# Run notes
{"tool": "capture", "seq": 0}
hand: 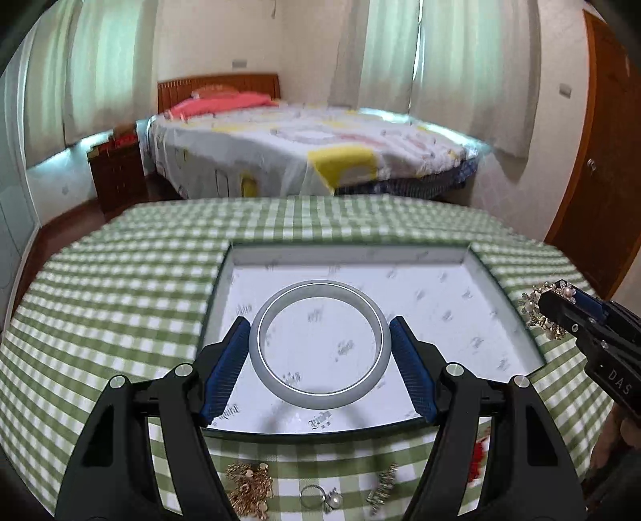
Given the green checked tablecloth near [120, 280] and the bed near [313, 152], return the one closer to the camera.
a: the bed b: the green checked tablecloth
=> b
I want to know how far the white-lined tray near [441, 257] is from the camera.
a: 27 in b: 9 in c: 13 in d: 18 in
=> c
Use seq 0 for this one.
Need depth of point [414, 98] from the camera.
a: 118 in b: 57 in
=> b
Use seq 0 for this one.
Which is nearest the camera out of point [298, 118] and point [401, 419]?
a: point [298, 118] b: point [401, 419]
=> b
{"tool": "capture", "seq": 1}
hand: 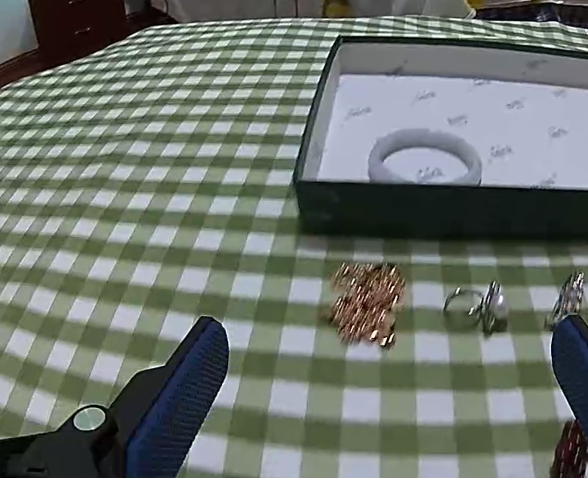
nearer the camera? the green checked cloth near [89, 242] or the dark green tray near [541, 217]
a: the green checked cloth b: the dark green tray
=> b
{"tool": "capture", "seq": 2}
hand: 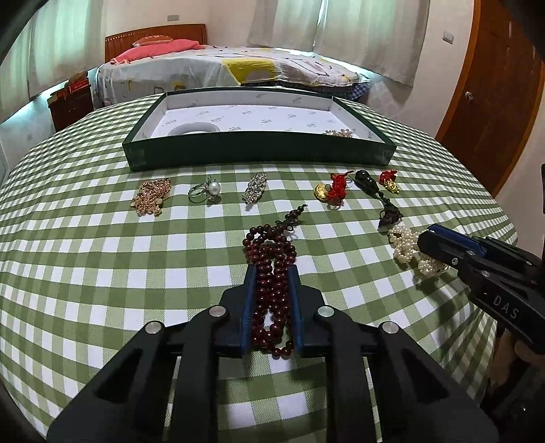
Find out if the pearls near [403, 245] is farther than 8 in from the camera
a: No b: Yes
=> a
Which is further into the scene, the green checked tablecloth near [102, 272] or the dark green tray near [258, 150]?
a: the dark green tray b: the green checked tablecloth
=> a
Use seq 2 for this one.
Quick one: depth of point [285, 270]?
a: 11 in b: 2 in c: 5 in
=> c
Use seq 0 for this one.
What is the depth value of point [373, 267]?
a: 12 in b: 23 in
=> a
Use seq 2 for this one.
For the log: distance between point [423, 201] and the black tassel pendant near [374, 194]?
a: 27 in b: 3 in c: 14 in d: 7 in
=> b
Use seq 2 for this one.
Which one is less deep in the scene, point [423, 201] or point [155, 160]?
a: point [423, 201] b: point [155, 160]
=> b
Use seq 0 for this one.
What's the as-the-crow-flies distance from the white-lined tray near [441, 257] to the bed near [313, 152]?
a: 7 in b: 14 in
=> b
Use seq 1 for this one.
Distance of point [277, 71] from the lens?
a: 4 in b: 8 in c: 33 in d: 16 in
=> d
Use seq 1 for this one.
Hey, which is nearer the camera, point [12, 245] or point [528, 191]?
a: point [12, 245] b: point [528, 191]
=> b
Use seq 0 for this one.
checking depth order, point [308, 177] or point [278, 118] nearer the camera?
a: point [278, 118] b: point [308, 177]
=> b
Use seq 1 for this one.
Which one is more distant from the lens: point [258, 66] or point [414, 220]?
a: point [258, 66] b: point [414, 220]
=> a
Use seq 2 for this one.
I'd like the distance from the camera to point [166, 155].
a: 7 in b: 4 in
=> a
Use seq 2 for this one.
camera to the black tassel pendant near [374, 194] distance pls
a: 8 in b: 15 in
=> a
